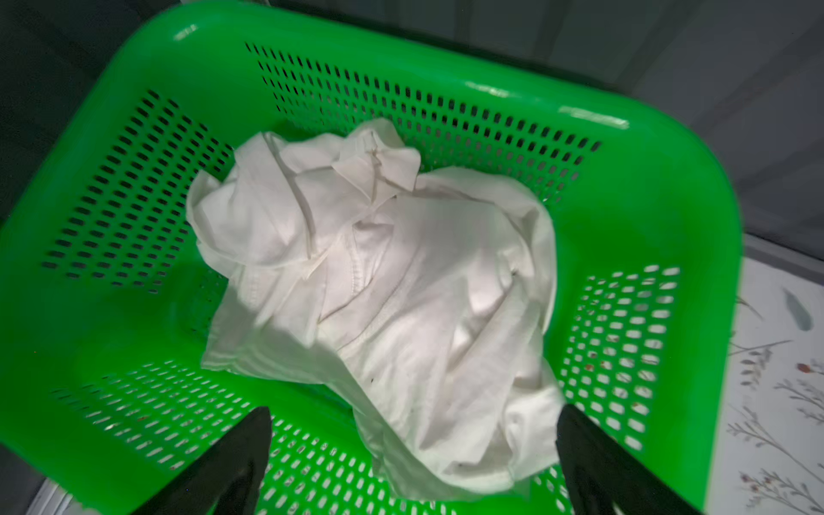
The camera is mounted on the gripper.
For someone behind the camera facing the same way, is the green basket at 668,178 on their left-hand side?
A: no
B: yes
A
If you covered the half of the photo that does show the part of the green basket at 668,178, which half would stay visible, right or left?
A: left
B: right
A
